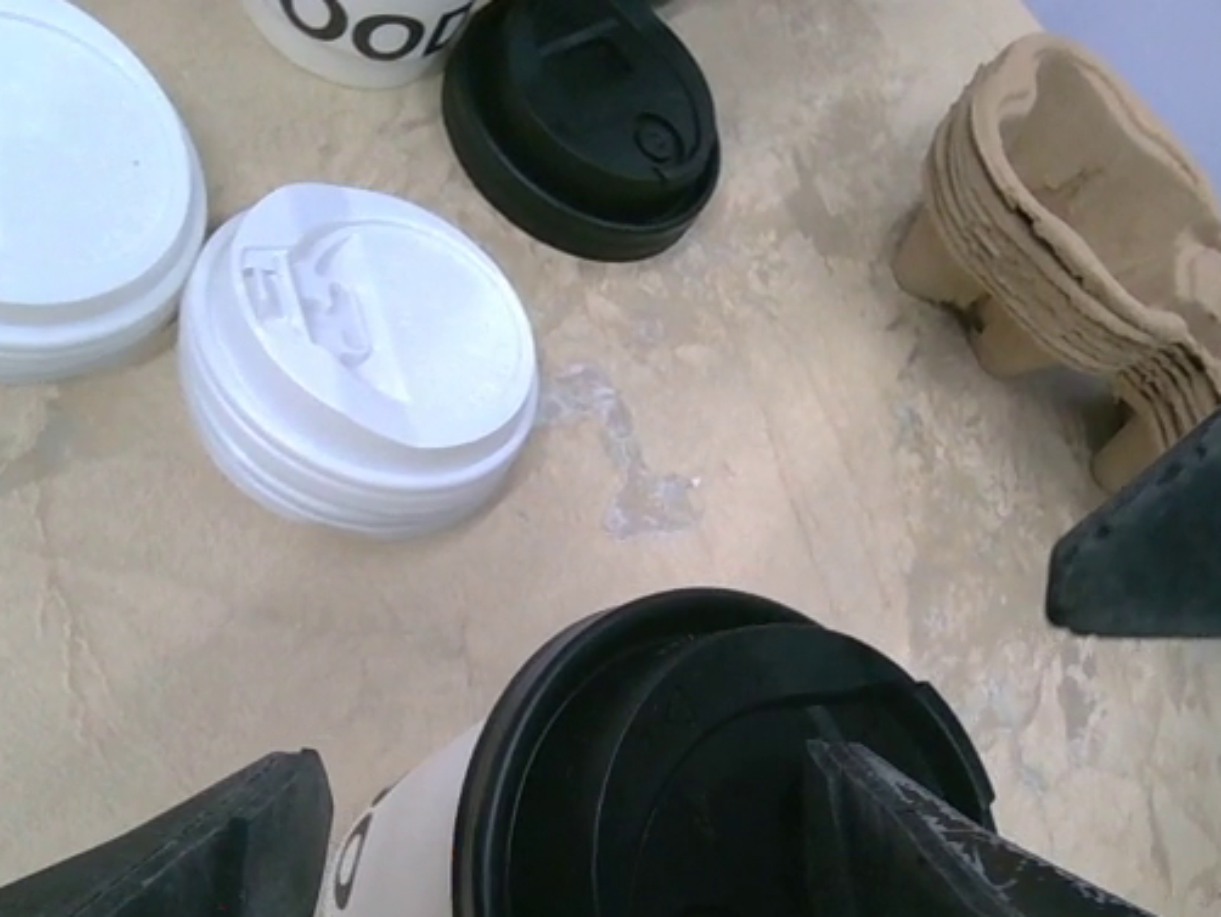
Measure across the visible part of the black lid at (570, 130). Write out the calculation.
Actual span ~ 8.2 cm
Opposite edges: (448, 130), (716, 130)
Span in the image = 716 - 448 = 268 px
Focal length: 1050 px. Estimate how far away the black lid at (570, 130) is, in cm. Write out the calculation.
Distance = focal length * actual span / span in the image = 1050 * 8.2 / 268 = 32.1 cm
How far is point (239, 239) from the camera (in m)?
0.235
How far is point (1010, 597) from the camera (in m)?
0.360
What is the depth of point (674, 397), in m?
0.319
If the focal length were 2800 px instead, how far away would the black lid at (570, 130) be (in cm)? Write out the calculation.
Distance = focal length * actual span / span in the image = 2800 * 8.2 / 268 = 85.7 cm
